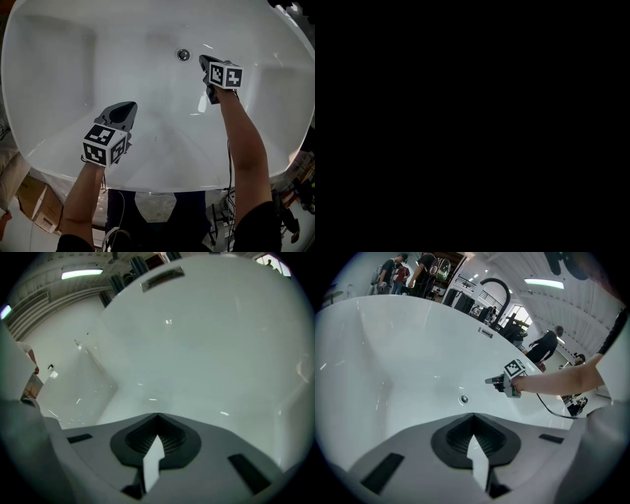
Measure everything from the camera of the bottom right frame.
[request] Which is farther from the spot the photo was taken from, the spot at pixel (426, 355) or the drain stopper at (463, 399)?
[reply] the drain stopper at (463, 399)
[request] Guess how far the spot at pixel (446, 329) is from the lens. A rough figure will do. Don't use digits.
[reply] thirty-one centimetres
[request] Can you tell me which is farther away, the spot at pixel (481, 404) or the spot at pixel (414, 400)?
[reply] the spot at pixel (481, 404)
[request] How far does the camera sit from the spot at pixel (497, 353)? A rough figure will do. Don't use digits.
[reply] fifty-two centimetres
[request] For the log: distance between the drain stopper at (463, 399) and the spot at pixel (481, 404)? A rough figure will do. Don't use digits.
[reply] fourteen centimetres
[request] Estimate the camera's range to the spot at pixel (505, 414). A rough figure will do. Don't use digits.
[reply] fifty-nine centimetres
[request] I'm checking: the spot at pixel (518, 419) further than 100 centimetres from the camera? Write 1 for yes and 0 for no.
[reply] 0
